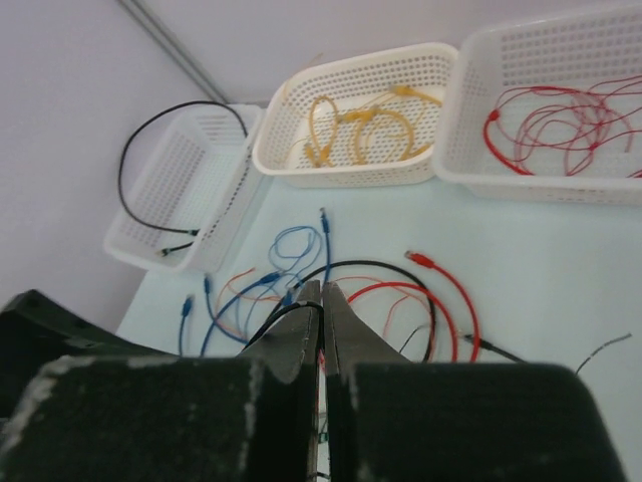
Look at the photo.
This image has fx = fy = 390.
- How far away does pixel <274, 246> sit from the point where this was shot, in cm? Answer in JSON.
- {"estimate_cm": 70}
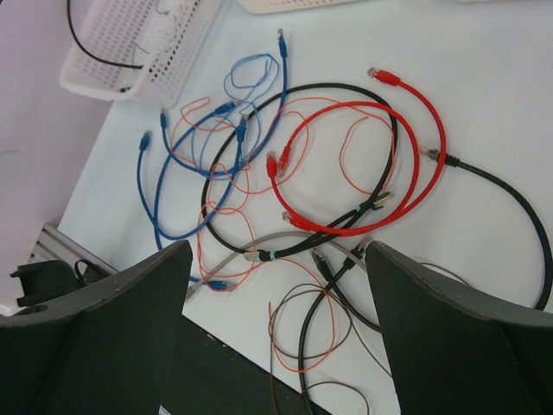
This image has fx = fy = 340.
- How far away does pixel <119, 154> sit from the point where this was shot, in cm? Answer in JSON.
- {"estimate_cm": 67}
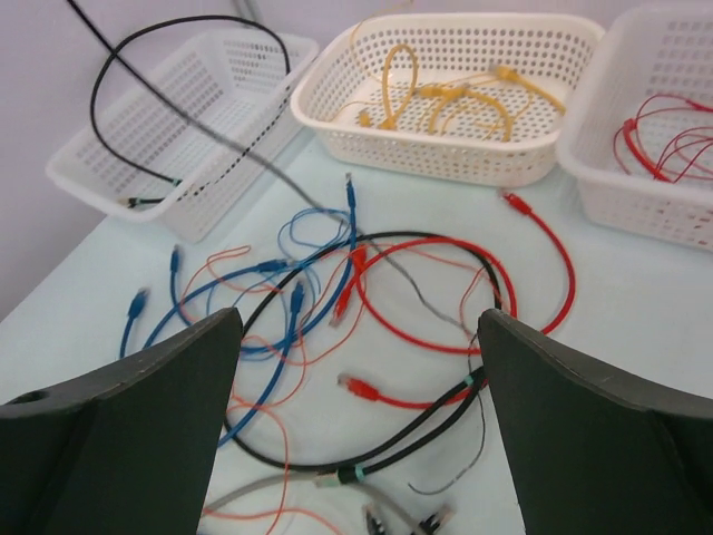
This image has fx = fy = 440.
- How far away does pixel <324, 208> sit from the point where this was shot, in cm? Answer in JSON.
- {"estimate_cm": 55}
